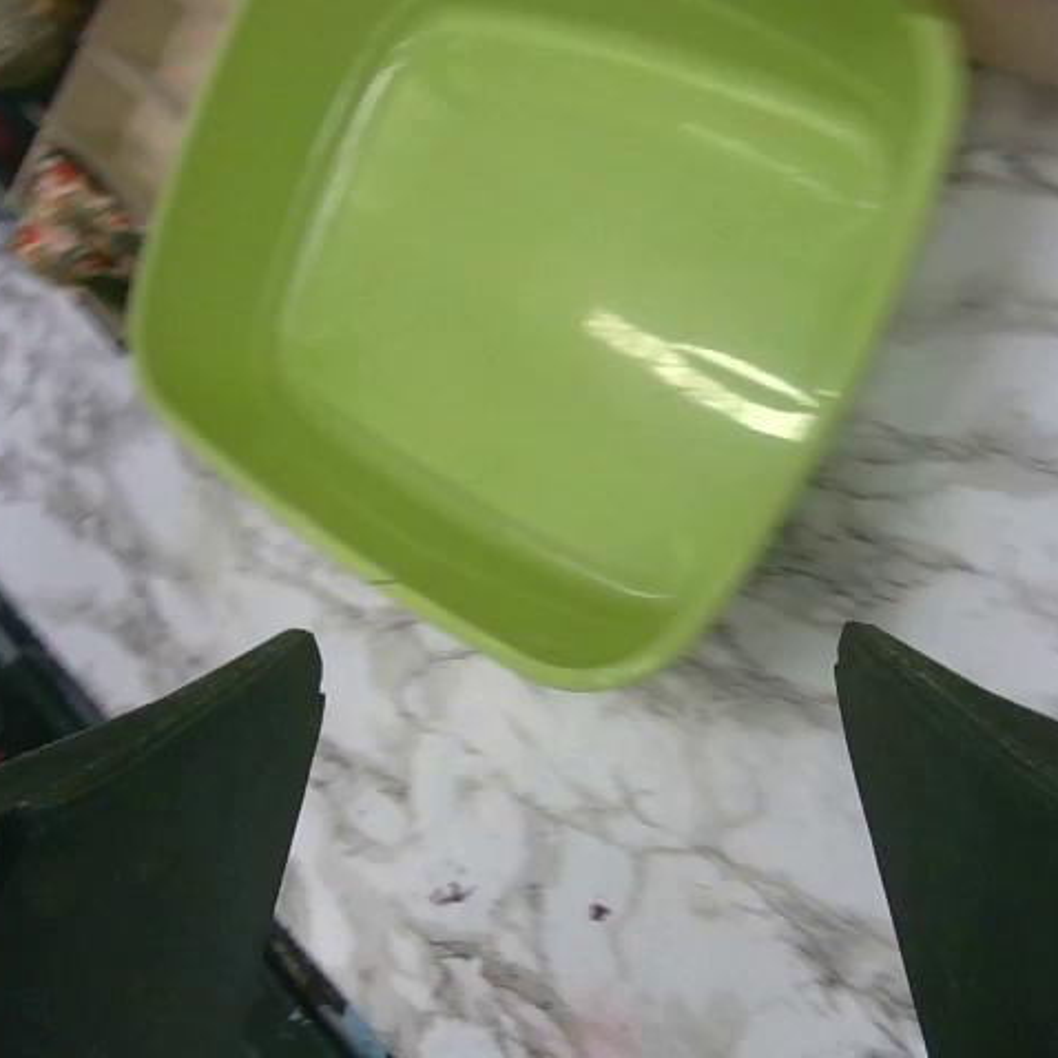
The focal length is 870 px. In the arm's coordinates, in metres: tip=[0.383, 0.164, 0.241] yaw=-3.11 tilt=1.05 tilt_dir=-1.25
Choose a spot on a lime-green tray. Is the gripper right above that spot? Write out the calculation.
Lime-green tray: pixel (521, 282)
Going straight down, the gripper lands at: (848, 634)
Offset right in the picture ≈ -0.147 m
Offset up in the picture ≈ 0.171 m
Picture right, in the arm's axes = (cos(yaw), sin(yaw)) = (cos(-3.11), sin(-3.11)) = (-1.000, -0.032)
Picture up, in the arm's axes = (-sin(yaw), cos(yaw)) = (0.032, -1.000)
Move = offset right × picture right + offset up × picture up = -0.147 × (-1.000, -0.032) + 0.171 × (0.032, -1.000) = (0.152, -0.166) m
Target = tip + move = (0.383, 0.164) + (0.152, -0.166) = (0.535, -0.002) m
Length of the move = √(0.152² + (-0.166)²) = 0.225 m
Lined up (within 0.02 m)? 0.225 ≥ 0.02, so no
